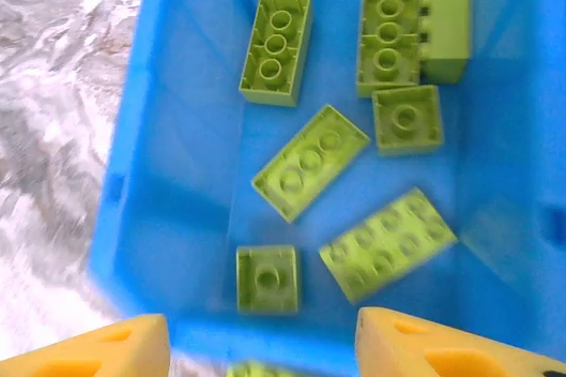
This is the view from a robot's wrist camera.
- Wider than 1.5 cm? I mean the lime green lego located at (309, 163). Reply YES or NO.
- YES
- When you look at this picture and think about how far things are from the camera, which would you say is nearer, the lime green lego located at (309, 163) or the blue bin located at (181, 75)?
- I'd say the blue bin.
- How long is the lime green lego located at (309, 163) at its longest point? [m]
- Looks like 0.064 m.
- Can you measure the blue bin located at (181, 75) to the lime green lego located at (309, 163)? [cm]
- I get 9.0 cm.
